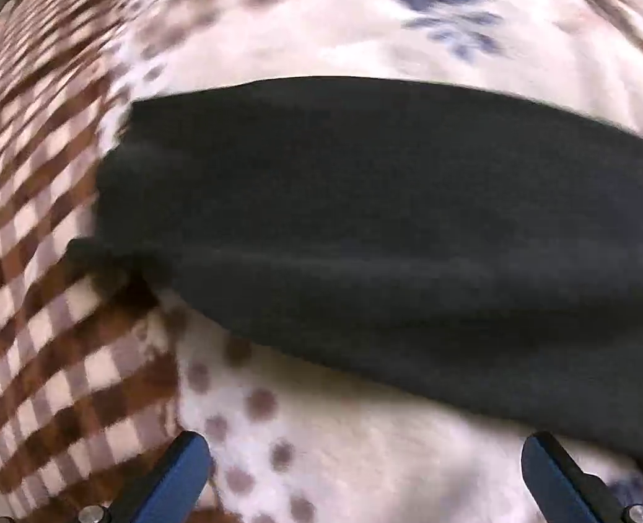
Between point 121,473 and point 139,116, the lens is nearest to point 121,473.
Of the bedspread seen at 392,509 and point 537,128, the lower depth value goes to the bedspread seen at 392,509.
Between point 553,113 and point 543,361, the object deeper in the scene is point 553,113.
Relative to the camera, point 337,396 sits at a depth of 13.4 cm.
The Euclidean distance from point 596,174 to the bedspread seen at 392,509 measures 16.9 cm.
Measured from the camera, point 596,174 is 13.7 cm away.
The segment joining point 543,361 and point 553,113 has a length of 11.9 cm.
